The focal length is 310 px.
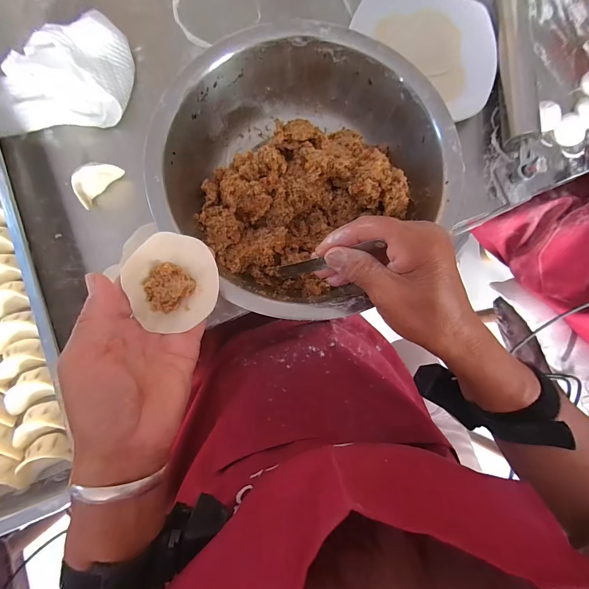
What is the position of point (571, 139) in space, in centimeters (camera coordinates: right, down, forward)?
(34.9, -19.5, 39.1)

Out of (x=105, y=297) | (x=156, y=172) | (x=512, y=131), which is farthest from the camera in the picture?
(x=512, y=131)

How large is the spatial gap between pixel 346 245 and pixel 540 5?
0.502 meters

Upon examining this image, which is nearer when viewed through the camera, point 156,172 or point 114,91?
point 156,172

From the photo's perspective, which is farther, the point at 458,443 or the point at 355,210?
the point at 458,443

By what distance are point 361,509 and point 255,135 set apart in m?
0.375

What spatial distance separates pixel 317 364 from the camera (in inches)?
14.62

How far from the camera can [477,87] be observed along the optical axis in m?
0.385

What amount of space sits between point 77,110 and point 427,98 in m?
0.384

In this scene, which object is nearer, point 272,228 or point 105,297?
point 105,297

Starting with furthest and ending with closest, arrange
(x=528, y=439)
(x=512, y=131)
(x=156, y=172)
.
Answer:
(x=512, y=131) → (x=156, y=172) → (x=528, y=439)

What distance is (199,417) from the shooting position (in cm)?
36.8

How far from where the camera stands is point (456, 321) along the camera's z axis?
0.202m

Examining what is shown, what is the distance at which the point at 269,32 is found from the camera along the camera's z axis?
1.010 ft

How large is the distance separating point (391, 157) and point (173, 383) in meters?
0.326

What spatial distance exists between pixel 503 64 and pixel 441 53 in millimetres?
74

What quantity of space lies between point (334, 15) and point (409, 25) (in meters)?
0.097

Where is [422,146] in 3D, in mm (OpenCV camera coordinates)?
(131, -152, 318)

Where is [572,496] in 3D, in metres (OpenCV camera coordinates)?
(0.206, 0.150, 0.231)

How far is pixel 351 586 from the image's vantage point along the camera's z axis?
163 mm

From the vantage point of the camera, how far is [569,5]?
1.382ft

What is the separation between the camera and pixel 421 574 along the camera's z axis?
0.174 meters

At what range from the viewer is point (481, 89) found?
0.383 m
